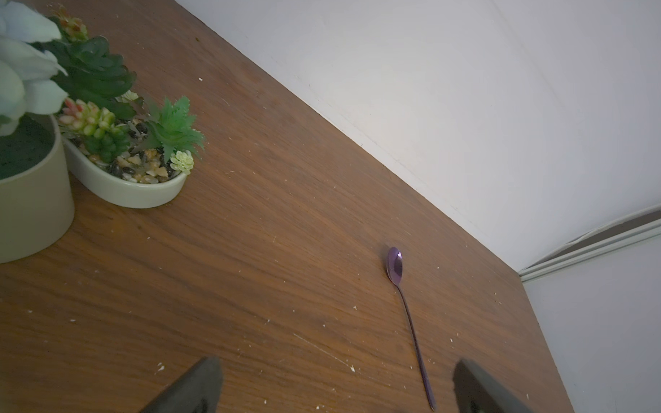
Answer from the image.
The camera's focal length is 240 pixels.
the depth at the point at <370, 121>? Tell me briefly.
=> Estimated at 56.2 centimetres.
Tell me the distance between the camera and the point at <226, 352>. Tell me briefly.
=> 21.6 centimetres, roughly.
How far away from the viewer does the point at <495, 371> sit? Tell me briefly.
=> Roughly 44.9 centimetres from the viewpoint.
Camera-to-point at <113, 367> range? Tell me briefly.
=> Somewhere near 17.1 centimetres.
